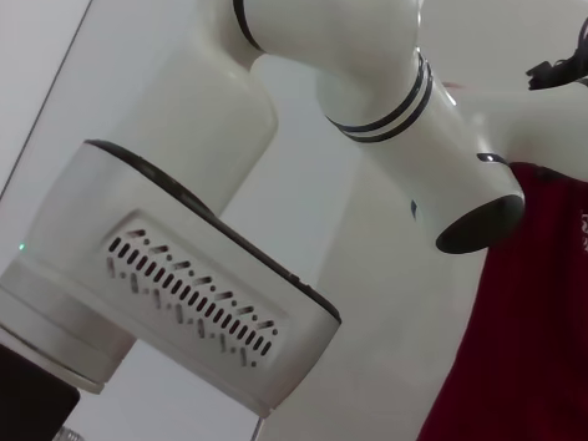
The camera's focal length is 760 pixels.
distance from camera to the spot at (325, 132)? 0.95m
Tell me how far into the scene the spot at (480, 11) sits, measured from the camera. 2.06m
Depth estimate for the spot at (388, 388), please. 1.86m
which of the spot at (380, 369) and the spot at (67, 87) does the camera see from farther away The spot at (380, 369)
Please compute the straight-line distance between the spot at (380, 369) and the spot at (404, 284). 0.22m
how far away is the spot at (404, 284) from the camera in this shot 1.90m
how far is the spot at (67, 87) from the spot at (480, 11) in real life 1.42m
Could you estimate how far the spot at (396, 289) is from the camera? 1.90m
